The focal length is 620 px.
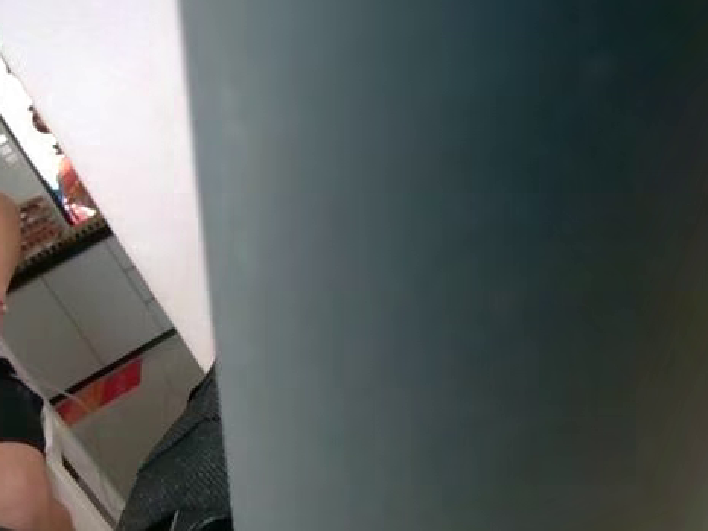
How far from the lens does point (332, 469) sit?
5.5cm

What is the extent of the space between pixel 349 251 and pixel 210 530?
36mm

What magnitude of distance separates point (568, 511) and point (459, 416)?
0.015 m

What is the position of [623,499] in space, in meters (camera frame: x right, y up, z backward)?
(0.024, -0.021, -0.056)

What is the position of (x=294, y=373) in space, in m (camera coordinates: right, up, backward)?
(-0.005, -0.009, -0.052)

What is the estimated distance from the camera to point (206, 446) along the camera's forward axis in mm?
72

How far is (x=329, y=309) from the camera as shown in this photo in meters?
0.049

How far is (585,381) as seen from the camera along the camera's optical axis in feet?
0.161

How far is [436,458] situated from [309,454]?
1.1cm

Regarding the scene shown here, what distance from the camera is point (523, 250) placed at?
45 mm

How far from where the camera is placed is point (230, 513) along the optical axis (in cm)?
6.4

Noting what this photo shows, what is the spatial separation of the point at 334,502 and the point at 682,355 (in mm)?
32

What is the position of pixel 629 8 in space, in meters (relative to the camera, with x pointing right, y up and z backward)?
(0.018, 0.017, -0.040)

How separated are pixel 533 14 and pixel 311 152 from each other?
18 mm

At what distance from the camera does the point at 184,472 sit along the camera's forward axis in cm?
7.0

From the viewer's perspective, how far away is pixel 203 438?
0.242ft

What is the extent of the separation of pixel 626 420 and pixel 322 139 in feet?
0.111

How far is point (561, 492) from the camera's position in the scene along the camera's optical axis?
0.177 feet
